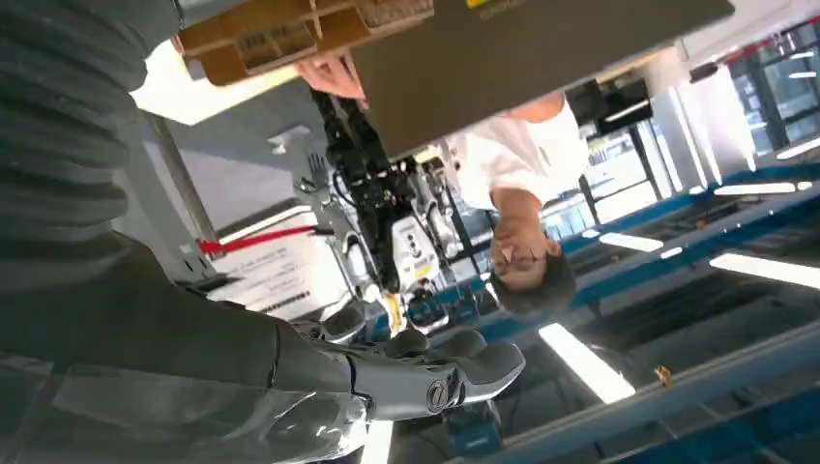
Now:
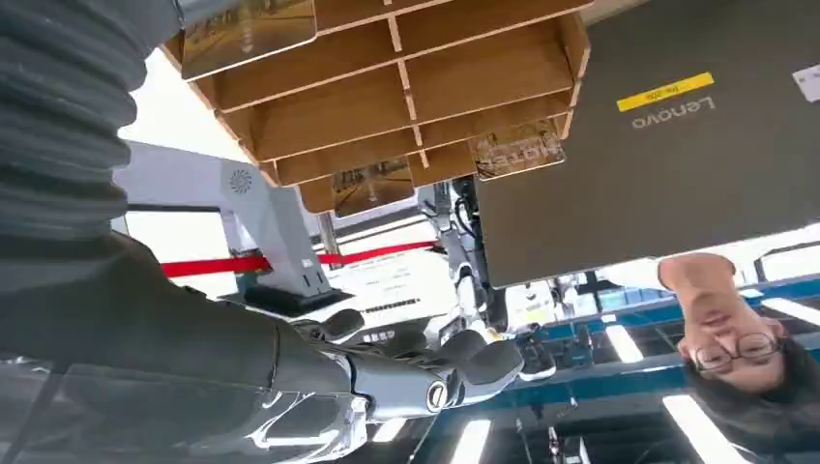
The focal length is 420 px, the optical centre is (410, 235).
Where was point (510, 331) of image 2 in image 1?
[403, 290]
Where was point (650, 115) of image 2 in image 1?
[493, 8]
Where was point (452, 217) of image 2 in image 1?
[331, 189]
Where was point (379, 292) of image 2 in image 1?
[265, 292]
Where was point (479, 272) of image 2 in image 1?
[365, 239]
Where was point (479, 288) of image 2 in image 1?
[368, 257]
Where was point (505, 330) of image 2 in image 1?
[398, 290]
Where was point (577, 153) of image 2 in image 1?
[442, 43]
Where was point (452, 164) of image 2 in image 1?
[344, 34]
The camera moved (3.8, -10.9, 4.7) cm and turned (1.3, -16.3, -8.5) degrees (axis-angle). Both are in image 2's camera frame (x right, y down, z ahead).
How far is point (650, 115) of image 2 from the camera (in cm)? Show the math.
In image 1: (493, 8)
Lens distortion: small
With the camera's turn undone = (493, 8) rotated by (-1.3, 16.3, 8.5) degrees = (663, 20)
Shift in y = 20 - 115 = -95 px
Pixels from centre = 20 - 235 = -215 px
Depth = (focal length × move down - pixels from centre × move ahead) / shift = (420 × (-10.9) - (-215) × 4.7) / (-95) = (-4578 - (-1010.5)) / (-95) = -3567.5 / (-95) = 37.6 cm
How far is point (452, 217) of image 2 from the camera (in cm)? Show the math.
In image 1: (331, 189)
Lens distortion: small
With the camera's turn undone = (331, 189) rotated by (-1.3, 16.3, 8.5) degrees = (458, 197)
Shift in y = 197 - 217 = -20 px
Pixels from centre = 197 - 235 = -38 px
Depth = (focal length × move down - pixels from centre × move ahead) / shift = (420 × (-10.9) - (-38) × 4.7) / (-20) = (-4578 - (-178.6)) / (-20) = -4399.4 / (-20) = 220.0 cm
